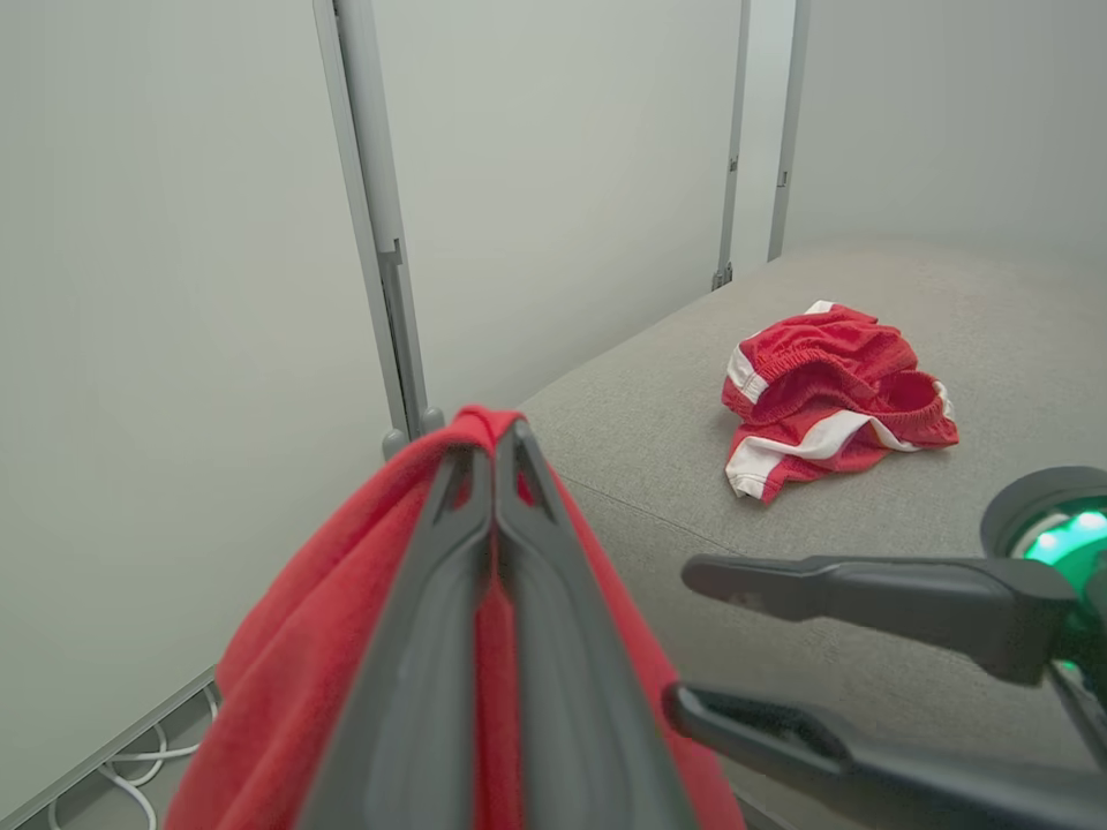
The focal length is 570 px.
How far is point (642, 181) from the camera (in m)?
1.129
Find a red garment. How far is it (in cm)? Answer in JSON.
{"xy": [833, 399], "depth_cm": 45.4}
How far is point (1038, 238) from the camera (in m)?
1.012
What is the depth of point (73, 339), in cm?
49.2
